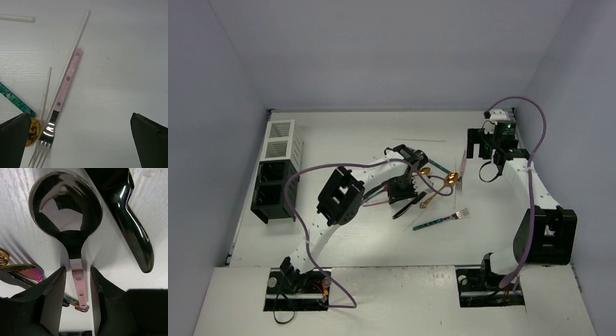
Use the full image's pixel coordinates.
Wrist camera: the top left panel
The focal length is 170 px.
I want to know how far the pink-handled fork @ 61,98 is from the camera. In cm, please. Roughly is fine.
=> 29 centimetres.
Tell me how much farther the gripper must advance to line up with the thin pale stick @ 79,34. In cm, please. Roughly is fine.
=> 20 centimetres.
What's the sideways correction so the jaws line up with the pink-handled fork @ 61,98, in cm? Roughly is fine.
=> Left by 3 centimetres.
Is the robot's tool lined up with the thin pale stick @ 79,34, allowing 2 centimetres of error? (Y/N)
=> N.
